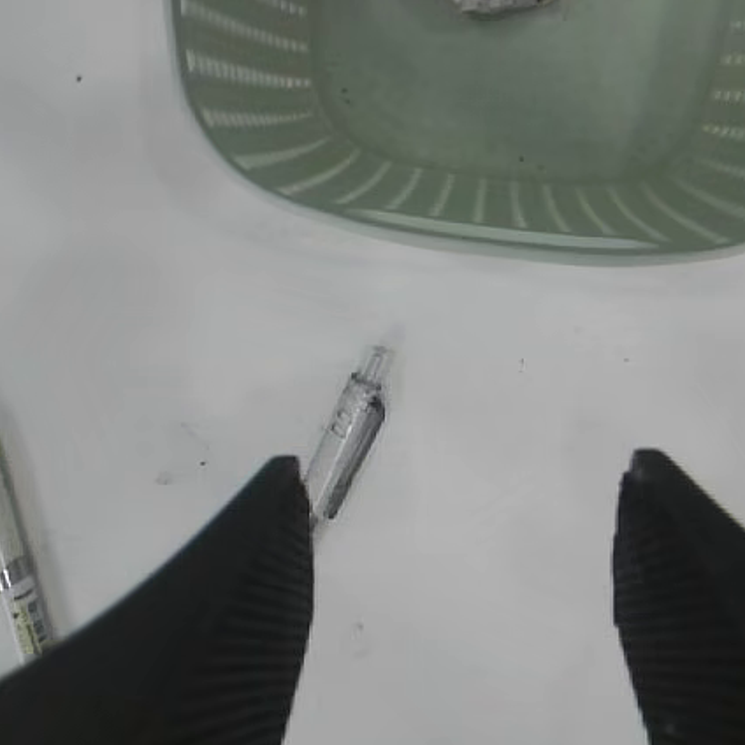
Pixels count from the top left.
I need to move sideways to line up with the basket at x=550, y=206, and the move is 2.8 cm to the right.
